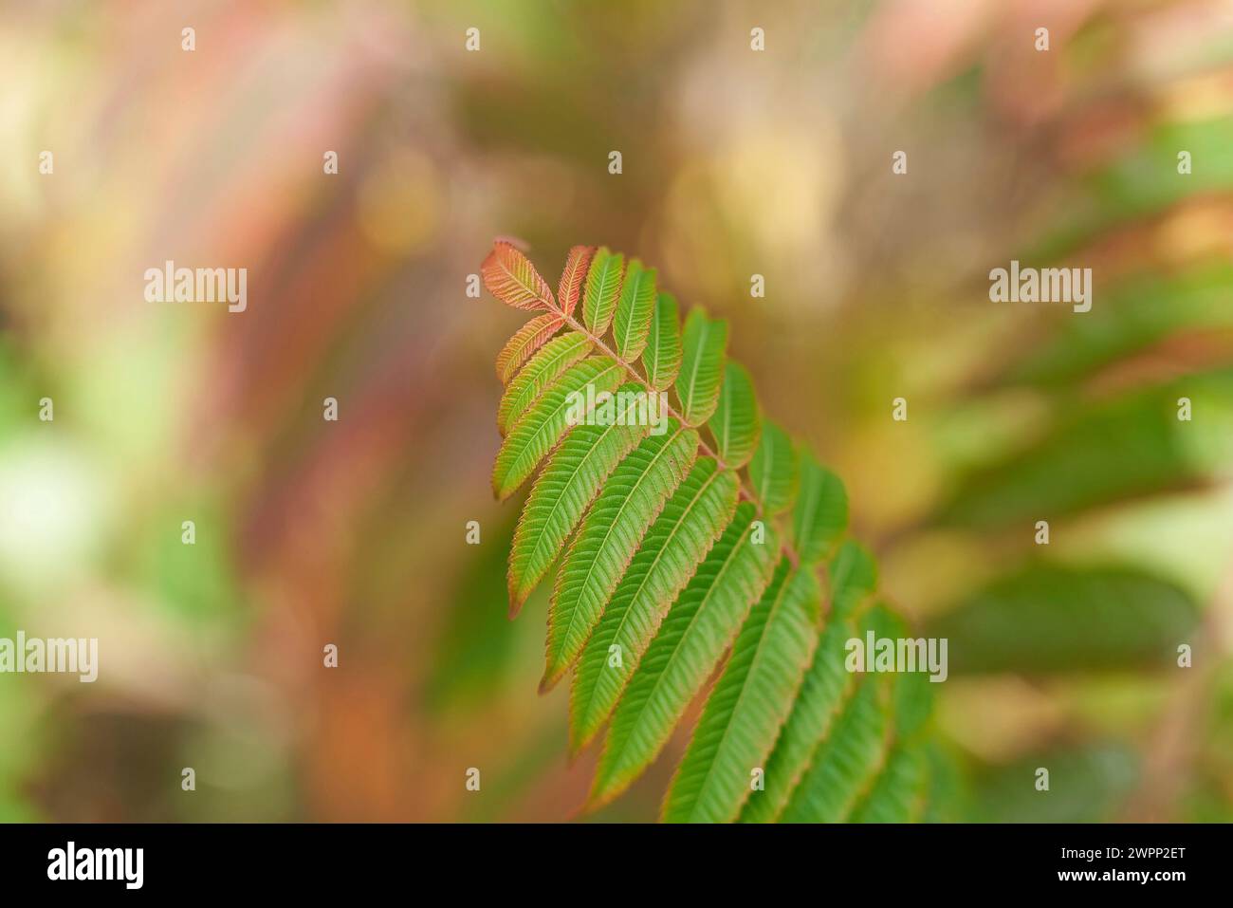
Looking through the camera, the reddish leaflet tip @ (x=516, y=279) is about 0.335 meters away.
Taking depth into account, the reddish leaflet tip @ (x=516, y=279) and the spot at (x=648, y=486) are 0.068 meters apart.
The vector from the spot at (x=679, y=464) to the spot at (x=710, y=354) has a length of 0.037 meters.
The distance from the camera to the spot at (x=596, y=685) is 0.331 meters.
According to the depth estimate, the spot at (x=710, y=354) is 0.360 meters from the camera.
